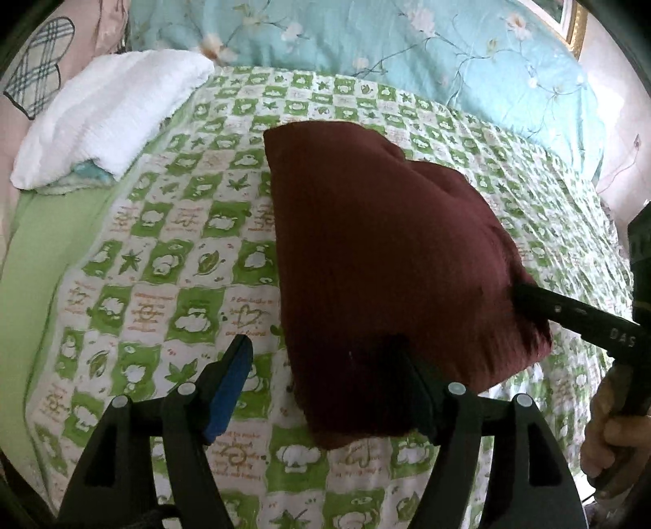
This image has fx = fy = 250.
Measured from the camera, the point at (382, 149) sits behind the point at (445, 373) by 9 centimetres.
Relative to the camera, the point at (127, 263) sits at a depth of 17 centimetres.
distance from the point at (479, 357) to the point at (170, 368) is roughly 20 centimetres
From the lens, the point at (170, 368) is about 14 centimetres away.
